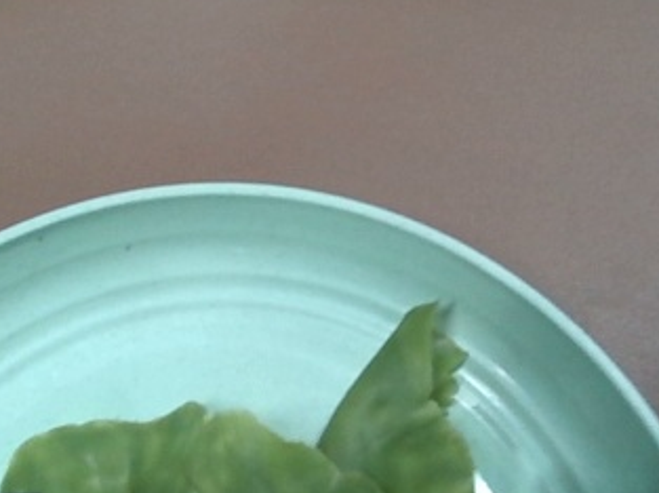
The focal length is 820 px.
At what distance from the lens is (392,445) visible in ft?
0.57

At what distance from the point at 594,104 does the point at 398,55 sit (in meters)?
0.06

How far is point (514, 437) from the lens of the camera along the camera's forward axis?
18.4 centimetres

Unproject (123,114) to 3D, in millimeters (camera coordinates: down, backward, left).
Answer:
(-39, -238, 61)

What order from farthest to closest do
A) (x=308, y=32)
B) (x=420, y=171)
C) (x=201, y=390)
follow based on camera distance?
(x=308, y=32), (x=420, y=171), (x=201, y=390)

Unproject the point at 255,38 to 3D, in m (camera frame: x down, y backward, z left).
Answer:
(-0.065, -0.256, 0.023)

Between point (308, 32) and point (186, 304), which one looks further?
point (308, 32)

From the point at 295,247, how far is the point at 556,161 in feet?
0.28

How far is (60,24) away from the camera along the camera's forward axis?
0.839 ft

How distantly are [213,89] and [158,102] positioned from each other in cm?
1.7

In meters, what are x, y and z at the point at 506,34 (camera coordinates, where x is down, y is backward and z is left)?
(-0.068, -0.261, -0.056)

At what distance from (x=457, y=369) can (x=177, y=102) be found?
0.380 feet

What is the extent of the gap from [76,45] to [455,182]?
125 mm

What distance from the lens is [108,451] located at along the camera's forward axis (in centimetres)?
17.6

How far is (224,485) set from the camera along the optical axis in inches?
6.41

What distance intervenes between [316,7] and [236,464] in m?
0.16

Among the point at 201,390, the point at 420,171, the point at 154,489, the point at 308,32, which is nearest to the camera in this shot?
the point at 154,489

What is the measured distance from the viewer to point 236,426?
0.556 feet

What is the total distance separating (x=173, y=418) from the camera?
182mm

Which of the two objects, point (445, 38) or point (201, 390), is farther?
point (445, 38)

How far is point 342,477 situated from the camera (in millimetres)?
167

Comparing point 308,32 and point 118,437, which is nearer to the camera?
point 118,437

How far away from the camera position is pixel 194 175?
0.23m
